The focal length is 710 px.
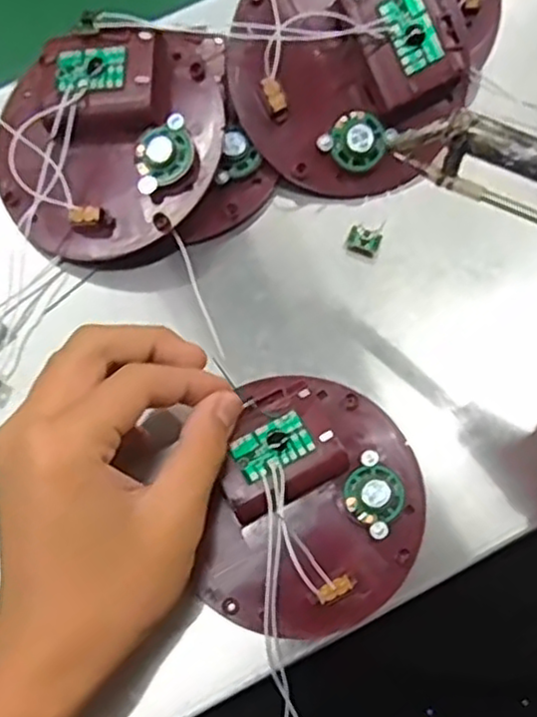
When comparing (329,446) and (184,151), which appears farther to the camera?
(184,151)

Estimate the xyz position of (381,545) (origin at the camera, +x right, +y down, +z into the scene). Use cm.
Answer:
(5.3, 8.8, 32.3)

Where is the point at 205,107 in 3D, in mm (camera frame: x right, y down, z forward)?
(-31, -122, 366)

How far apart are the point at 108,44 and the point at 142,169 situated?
63 millimetres

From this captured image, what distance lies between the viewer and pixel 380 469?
33.0 centimetres

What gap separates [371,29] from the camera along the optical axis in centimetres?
36.3

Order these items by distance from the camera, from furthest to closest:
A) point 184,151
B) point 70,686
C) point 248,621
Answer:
point 184,151 > point 248,621 > point 70,686

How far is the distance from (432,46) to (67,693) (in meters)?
0.336

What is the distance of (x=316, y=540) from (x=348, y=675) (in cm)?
12.1

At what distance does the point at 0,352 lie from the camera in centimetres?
36.7

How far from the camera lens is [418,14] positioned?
1.200 feet

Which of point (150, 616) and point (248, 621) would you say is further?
point (248, 621)

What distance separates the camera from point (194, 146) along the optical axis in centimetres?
36.2

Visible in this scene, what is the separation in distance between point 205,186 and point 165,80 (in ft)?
0.208

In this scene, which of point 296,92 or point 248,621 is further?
point 296,92

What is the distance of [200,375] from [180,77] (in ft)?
0.549

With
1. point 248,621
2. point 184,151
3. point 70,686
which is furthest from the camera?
point 184,151

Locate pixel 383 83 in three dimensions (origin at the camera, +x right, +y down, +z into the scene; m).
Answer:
(0.057, -0.135, 0.372)

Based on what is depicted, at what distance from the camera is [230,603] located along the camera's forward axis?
314 mm

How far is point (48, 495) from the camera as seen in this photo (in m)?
0.245

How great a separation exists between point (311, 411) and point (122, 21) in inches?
8.26

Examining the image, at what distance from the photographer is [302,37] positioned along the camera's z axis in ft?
1.193

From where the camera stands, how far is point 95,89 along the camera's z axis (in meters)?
0.360
